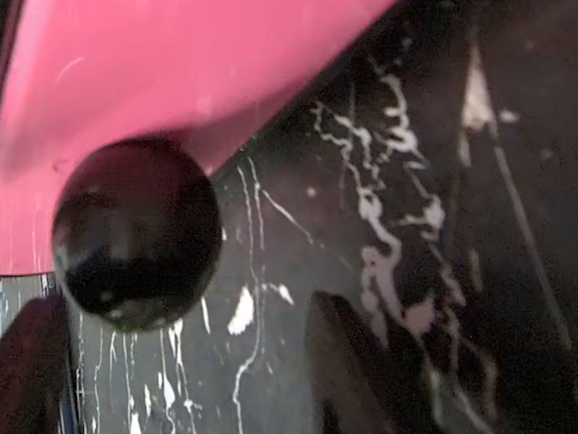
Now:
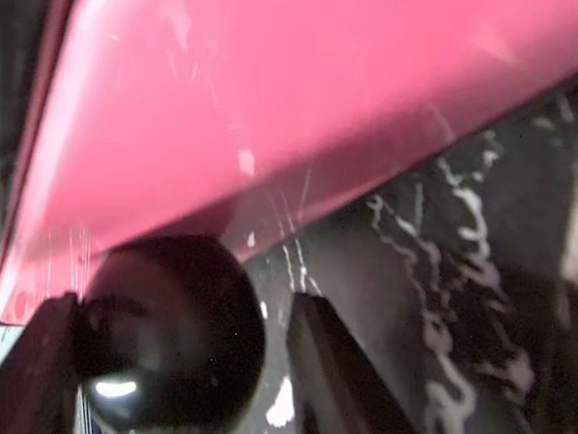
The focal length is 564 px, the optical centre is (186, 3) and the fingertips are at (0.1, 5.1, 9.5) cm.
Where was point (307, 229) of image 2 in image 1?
[260, 150]
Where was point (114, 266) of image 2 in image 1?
[86, 168]
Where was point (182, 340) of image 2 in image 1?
[148, 225]
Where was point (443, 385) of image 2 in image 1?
[375, 246]
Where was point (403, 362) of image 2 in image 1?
[343, 238]
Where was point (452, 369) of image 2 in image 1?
[382, 229]
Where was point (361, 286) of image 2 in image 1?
[307, 185]
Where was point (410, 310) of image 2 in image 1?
[348, 190]
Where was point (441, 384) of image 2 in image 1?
[374, 246]
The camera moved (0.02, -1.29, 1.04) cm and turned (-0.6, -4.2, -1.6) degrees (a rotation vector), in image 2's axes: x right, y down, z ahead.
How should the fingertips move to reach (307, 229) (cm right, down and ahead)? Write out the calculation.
In image 1: (260, 150)
Lens distortion: small
Without the rotation = (260, 150) rotated by (0.6, 4.2, 1.6) degrees = (298, 148)
Disparity in y = 148 - 229 = -81 px
Pixels from centre = 148 - 3 = 145 px
Depth = (focal length * move down - pixels from centre * move ahead) / disparity = (564 * (-1.29) - 145 * 1.04) / (-81) = (-727.56 - 150.8) / (-81) = -878.36 / (-81) = 10.8 cm
Right of the camera ~ 2.4 cm
Down from the camera ~ 4.1 cm
From the fingertips = (right, down, depth) - fingertips = (2.4, 4.1, 10.8) - (0.1, 5.1, 9.5) = (2.3, -1.0, 1.3) cm
Between the fingers? no
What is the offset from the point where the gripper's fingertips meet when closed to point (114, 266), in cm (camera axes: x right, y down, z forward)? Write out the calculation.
In image 1: (86, 168)
Lens distortion: small
Without the rotation = (86, 168) rotated by (0.6, 4.2, 1.6) degrees = (124, 158)
Disparity in y = 158 - 266 = -108 px
Pixels from centre = 158 - 3 = 155 px
Depth = (focal length * move down - pixels from centre * move ahead) / disparity = (564 * (-1.29) - 155 * 1.04) / (-108) = (-727.56 - 161.2) / (-108) = -888.76 / (-108) = 8.2 cm
Right of the camera ~ -1.1 cm
Down from the camera ~ 3.6 cm
From the fingertips = (right, down, depth) - fingertips = (-1.1, 3.6, 8.2) - (0.1, 5.1, 9.5) = (-1.2, -1.5, -1.3) cm
Between the fingers? no
